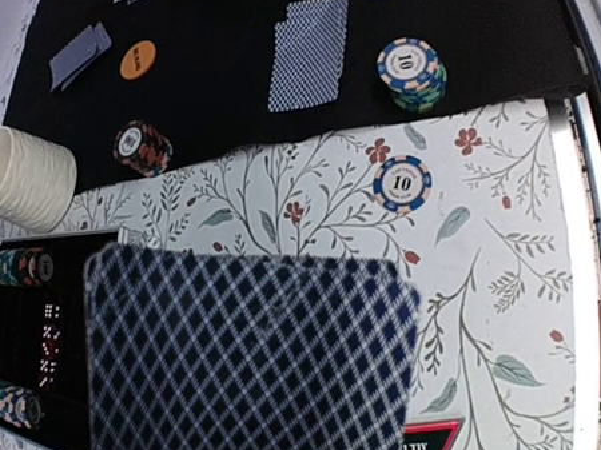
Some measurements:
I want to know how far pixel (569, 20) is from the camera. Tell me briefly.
Estimated at 0.284 m.
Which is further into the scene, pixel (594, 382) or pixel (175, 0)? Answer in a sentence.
Pixel (175, 0) is further away.
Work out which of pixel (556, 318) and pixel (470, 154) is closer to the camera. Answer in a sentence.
Pixel (556, 318) is nearer.
